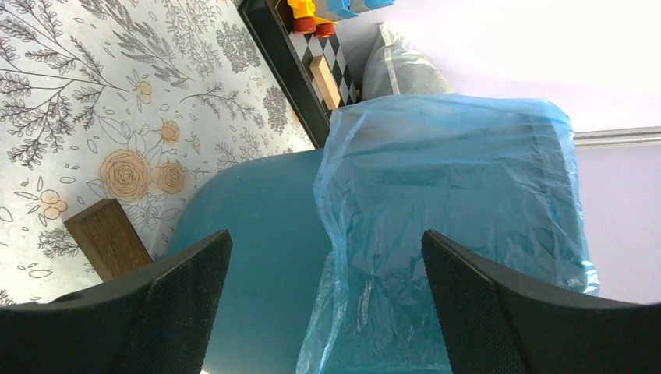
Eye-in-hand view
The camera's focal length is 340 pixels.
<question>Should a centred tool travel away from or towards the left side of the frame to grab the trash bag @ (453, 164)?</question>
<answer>away from</answer>
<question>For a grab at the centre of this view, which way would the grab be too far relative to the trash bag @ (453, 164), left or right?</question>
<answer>left</answer>
